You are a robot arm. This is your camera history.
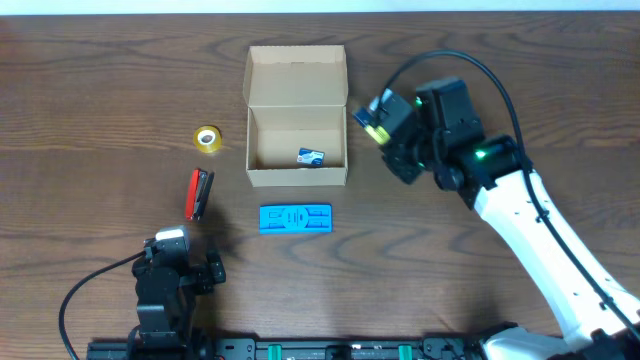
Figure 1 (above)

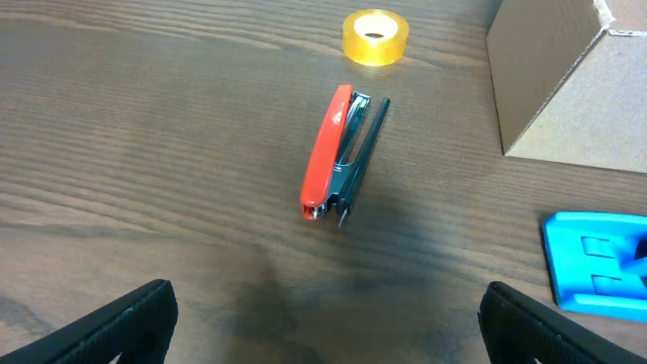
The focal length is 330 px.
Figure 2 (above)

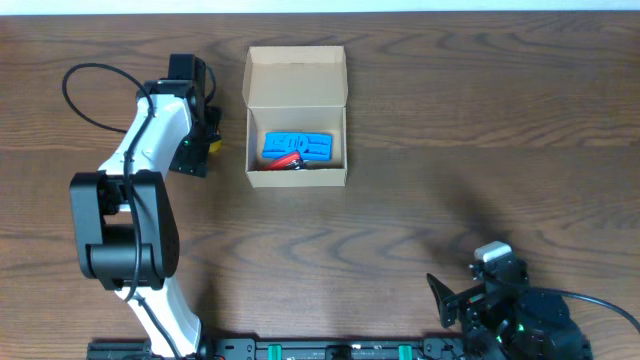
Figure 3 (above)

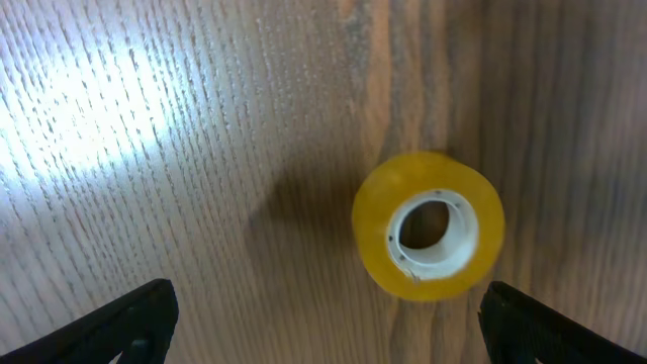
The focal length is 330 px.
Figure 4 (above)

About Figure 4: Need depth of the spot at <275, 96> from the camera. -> 11.6 cm
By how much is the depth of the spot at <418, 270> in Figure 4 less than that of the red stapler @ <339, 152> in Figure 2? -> 9.0 cm
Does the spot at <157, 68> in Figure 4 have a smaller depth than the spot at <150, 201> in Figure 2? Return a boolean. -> True
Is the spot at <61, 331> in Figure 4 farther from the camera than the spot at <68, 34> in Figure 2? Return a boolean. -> False
